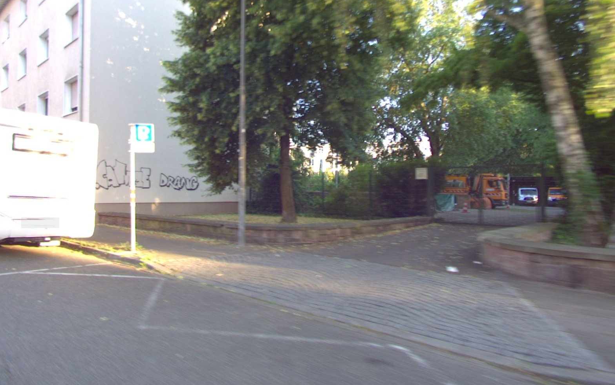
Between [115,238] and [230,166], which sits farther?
[230,166]

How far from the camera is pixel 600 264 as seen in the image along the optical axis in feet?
17.8

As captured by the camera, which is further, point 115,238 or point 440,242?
point 115,238

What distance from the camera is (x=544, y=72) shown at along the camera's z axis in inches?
269

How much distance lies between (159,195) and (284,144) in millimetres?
7531

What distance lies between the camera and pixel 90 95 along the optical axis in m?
15.5

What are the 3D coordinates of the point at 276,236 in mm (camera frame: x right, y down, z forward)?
(-779, 1057, 9715)

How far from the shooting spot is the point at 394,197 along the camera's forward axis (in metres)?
16.3

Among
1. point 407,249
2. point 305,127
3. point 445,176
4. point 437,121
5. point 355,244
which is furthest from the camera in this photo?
point 437,121

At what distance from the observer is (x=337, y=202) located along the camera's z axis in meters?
18.0

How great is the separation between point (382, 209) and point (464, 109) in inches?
639

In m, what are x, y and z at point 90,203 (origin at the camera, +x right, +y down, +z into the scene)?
(-5.31, 0.27, 9.37)

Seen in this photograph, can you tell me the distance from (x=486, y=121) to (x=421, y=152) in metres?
5.49

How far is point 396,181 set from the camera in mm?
16373

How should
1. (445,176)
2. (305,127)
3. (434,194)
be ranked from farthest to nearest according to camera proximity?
(445,176), (434,194), (305,127)

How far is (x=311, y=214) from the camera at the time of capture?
19140 millimetres

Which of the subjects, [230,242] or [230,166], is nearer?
[230,242]

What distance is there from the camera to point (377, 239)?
10609mm

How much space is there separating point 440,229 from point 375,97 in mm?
4852

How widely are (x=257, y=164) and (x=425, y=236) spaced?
5710mm

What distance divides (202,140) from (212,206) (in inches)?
351

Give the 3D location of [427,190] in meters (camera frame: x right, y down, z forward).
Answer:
(5.08, -0.08, 16.89)

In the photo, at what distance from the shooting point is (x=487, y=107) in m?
26.8
